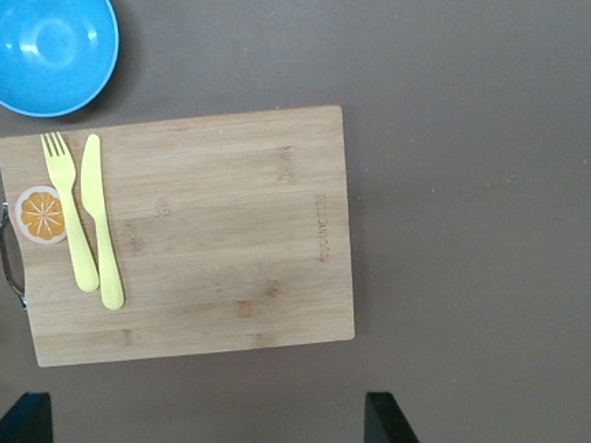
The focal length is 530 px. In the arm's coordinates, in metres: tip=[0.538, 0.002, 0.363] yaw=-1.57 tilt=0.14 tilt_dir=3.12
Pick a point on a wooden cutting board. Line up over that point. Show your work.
Wooden cutting board: at (213, 231)
Where the gripper would land: (233, 184)
Offset right in the picture ≈ -0.021 m
Offset up in the picture ≈ -0.046 m
Picture right, in the arm's axes = (cos(yaw), sin(yaw)) = (cos(-1.57), sin(-1.57)) = (0.001, -1.000)
Picture up, in the arm's axes = (-sin(yaw), cos(yaw)) = (1.000, 0.001)
Move = offset right * picture right + offset up * picture up = -0.021 * (0.001, -1.000) + (-0.046) * (1.000, 0.001) = (-0.046, 0.021) m
Target = tip + move = (0.538, 0.002) + (-0.046, 0.021) = (0.492, 0.023) m
Length of the move = sqrt((-0.046)^2 + 0.021^2) = 0.051 m
Lined up already (within 0.02 m)? 0.051 >= 0.02, so no
